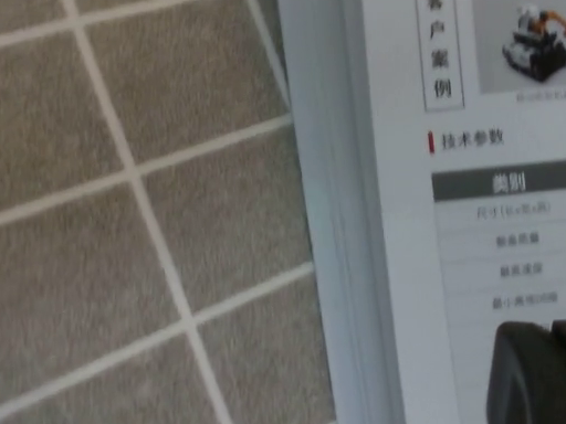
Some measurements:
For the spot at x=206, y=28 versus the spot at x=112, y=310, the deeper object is the spot at x=206, y=28.
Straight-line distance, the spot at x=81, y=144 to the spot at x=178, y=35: 4.6 centimeters.
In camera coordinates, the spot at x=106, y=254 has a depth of 18.3 centimeters.
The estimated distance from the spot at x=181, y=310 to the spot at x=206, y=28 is 8.8 centimeters.
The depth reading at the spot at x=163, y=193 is 19.2 centimeters.
